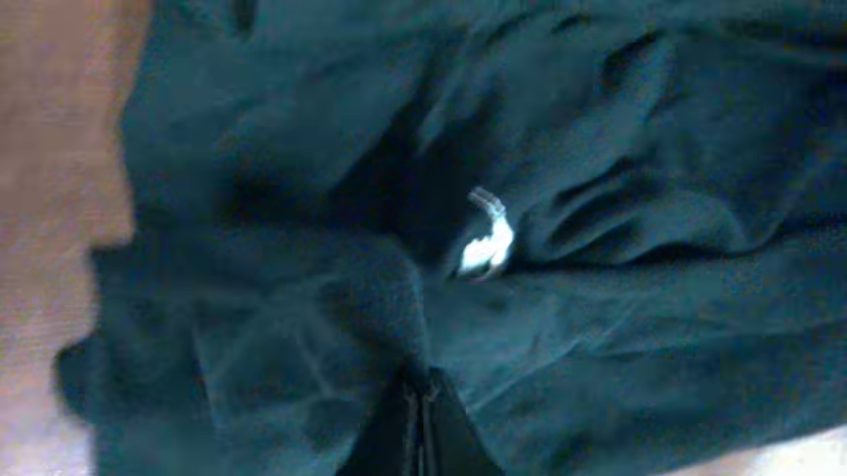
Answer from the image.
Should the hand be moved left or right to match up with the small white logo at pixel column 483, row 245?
Right

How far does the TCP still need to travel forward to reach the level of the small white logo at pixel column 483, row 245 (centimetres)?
About 6.0 centimetres

